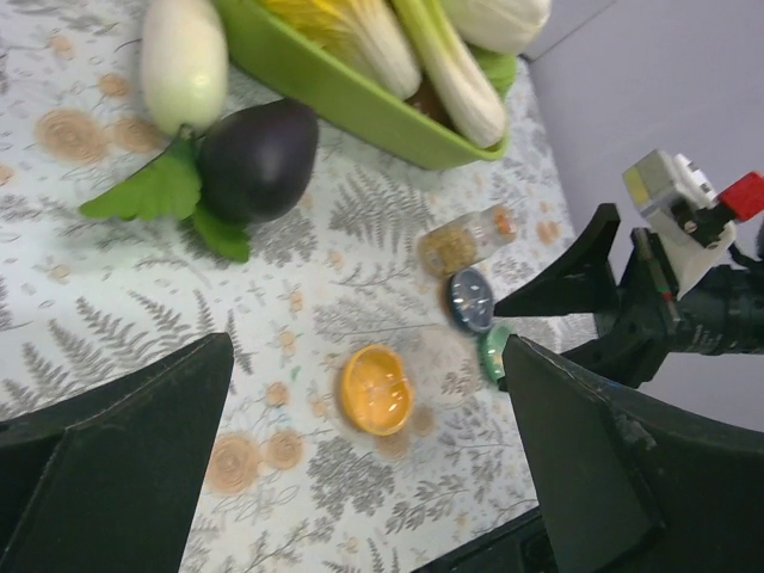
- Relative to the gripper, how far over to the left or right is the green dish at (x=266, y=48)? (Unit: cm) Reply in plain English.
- Compared with the fingertips, the green dish at (x=266, y=48) sits off to the side by 8.5cm to the left.
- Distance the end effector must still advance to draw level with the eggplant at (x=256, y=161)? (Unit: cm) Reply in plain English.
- Ignoring sideways offset, the eggplant at (x=256, y=161) is ahead of the fingertips along the gripper's axis by 18.1cm.
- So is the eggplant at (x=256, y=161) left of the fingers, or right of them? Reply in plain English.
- In the photo, the eggplant at (x=256, y=161) is found to the left of the gripper.
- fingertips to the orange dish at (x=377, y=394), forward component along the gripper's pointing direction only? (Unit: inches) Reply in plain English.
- The axial distance from the jaws to the orange dish at (x=377, y=394) is 4.2in.
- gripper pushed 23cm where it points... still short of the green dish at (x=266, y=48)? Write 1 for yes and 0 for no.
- 1
